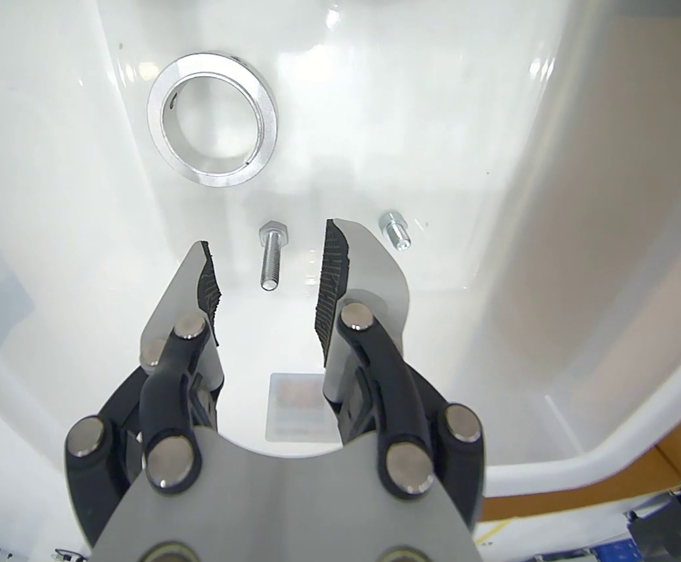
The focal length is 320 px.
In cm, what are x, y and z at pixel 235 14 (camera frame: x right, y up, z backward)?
(-3.6, 9.4, -9.6)

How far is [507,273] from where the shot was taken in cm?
17.3

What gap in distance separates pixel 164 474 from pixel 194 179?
0.11m

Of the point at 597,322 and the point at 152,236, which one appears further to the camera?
the point at 152,236

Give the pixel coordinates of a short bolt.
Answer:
(395, 231)

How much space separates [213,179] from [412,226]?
9.8cm

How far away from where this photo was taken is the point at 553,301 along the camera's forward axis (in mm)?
141

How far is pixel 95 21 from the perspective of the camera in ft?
0.30

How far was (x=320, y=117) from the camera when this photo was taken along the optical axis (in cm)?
12.3

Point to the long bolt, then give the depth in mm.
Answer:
(271, 260), 141 mm

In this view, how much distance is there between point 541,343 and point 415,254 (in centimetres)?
6.8

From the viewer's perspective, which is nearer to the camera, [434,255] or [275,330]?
[434,255]

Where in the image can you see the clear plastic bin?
(551, 227)

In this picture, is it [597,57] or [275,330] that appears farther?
[275,330]

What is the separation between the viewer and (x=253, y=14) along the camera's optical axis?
0.319 ft

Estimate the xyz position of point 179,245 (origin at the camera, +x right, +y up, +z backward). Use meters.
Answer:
(-0.086, 0.018, -0.156)

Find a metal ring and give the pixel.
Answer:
(211, 118)

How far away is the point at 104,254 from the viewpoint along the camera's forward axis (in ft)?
0.51

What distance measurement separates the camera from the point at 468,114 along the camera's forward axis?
0.13 metres

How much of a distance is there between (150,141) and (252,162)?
47 mm

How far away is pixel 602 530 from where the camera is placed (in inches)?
152.32
